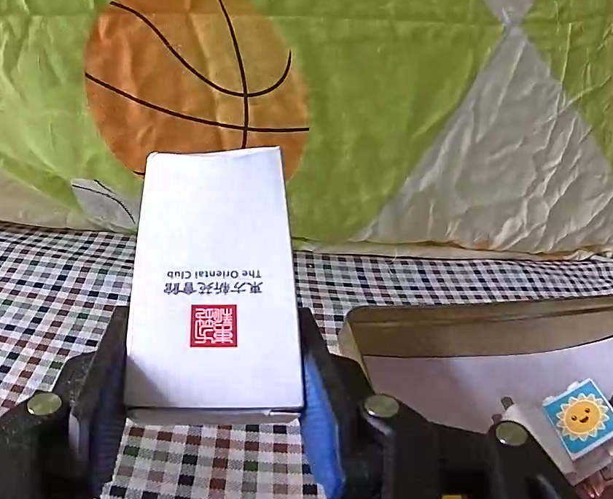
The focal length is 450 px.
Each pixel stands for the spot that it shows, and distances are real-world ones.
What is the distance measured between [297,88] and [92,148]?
14.8 cm

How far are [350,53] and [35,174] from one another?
254mm

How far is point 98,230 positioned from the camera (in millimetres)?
350

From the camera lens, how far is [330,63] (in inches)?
11.30

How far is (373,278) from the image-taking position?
367 millimetres

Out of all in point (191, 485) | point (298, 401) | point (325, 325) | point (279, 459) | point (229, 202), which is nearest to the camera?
point (298, 401)

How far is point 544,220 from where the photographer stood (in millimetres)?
397

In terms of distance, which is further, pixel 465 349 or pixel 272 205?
pixel 465 349

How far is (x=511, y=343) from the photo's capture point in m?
0.273

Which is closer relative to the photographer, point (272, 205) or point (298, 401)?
point (298, 401)

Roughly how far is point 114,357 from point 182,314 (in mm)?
19

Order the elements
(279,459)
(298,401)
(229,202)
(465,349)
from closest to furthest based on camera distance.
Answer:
(298,401), (229,202), (279,459), (465,349)

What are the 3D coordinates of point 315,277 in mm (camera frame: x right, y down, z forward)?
(8, 22, 356)

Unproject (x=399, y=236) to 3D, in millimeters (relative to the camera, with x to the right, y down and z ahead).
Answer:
(79, -10, 376)

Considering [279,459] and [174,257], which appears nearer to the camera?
[174,257]

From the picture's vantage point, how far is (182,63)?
0.264 m

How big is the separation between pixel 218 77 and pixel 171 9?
2.18 inches

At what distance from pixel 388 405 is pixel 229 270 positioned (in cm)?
5.1

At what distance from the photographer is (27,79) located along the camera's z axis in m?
0.242

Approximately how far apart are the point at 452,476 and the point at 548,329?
0.248 meters

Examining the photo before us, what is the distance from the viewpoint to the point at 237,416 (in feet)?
0.312

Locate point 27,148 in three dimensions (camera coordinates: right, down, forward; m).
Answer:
(-0.202, -0.072, 0.275)

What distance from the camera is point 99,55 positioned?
0.247 metres
